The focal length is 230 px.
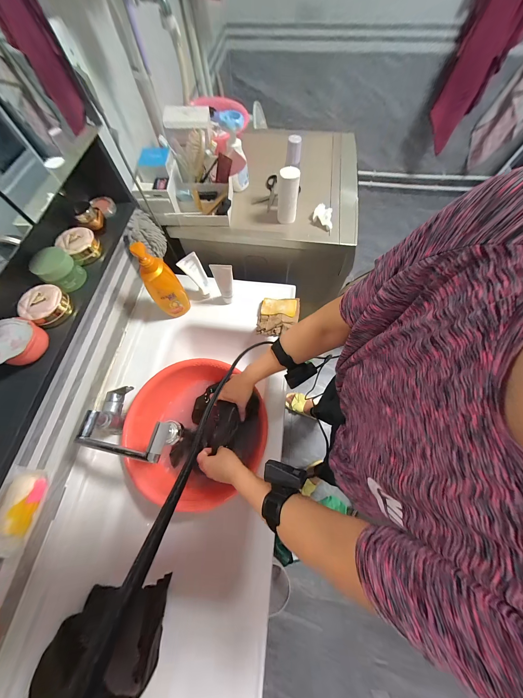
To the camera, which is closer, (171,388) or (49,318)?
(49,318)

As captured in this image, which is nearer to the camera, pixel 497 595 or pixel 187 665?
pixel 497 595

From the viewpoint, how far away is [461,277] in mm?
205

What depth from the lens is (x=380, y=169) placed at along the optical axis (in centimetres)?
152.2

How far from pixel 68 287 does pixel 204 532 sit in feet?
2.099

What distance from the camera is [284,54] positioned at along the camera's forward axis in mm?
1022

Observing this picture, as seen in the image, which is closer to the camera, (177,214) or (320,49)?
(177,214)

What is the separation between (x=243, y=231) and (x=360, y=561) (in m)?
0.764

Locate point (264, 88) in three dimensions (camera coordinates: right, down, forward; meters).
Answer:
(0.017, -1.333, 1.168)

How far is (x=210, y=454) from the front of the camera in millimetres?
532

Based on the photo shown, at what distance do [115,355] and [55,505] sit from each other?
0.369 m

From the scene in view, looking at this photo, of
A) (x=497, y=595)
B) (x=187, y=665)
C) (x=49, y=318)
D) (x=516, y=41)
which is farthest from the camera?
(x=516, y=41)

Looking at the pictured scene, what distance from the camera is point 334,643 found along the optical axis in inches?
34.12

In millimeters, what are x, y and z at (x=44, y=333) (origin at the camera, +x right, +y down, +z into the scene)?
(-364, -26, 382)

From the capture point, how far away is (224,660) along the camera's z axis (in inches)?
17.69

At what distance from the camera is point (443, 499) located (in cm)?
20.9

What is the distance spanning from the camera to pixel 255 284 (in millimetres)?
770

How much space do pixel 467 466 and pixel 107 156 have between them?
27.26 inches

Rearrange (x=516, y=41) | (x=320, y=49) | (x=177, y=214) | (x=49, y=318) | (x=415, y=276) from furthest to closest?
(x=516, y=41) > (x=320, y=49) > (x=177, y=214) > (x=49, y=318) > (x=415, y=276)

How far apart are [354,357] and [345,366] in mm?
40

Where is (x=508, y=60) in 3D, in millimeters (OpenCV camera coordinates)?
(1296, -1515, 1200)

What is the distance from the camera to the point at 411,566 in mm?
221

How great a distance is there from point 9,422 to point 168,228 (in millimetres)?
608
